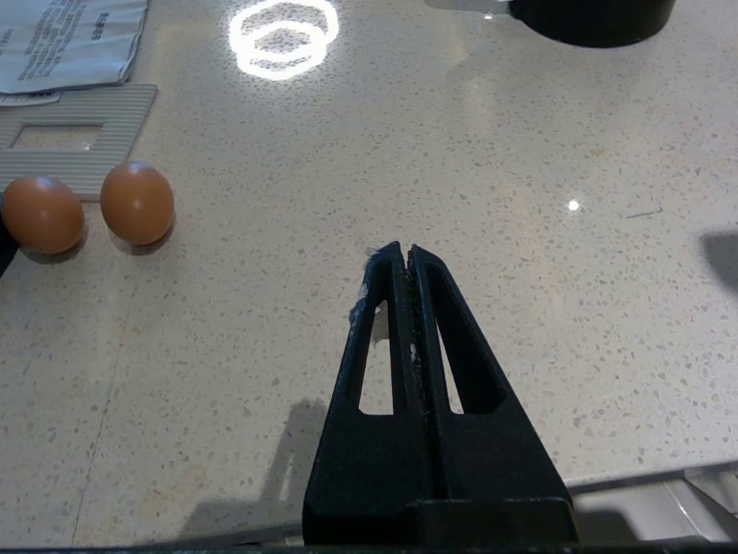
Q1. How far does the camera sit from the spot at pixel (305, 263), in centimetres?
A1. 31.3 centimetres

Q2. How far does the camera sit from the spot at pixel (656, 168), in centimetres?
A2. 34.1 centimetres

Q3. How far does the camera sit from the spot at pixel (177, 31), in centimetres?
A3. 46.1 centimetres

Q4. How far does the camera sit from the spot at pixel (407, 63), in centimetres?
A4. 41.6 centimetres

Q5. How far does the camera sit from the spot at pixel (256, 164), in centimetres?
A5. 36.3 centimetres

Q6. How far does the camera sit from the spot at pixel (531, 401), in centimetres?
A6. 25.8 centimetres

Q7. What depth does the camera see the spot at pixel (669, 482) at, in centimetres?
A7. 24.0 centimetres

